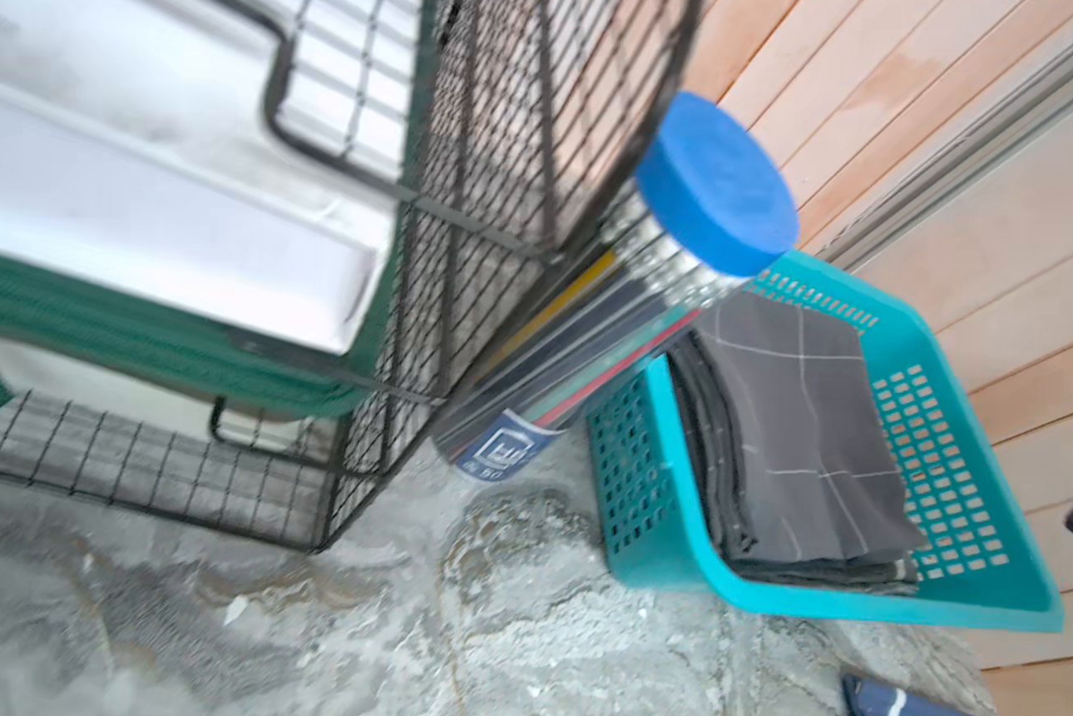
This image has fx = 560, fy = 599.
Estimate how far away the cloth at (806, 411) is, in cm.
39.7
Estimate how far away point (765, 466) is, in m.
0.32
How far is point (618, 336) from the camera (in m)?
0.23
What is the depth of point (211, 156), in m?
0.12
